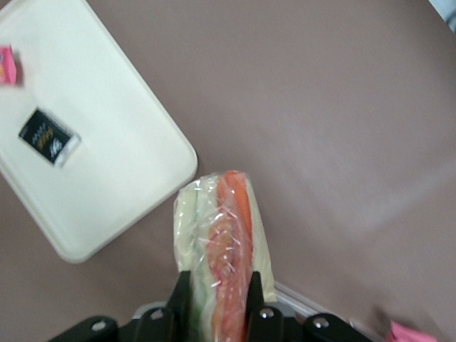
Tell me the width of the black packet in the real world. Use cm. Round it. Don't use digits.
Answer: Five centimetres
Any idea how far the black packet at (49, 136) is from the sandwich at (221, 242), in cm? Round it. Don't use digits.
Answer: Forty-two centimetres
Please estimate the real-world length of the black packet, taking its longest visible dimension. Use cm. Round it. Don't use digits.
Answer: Seven centimetres
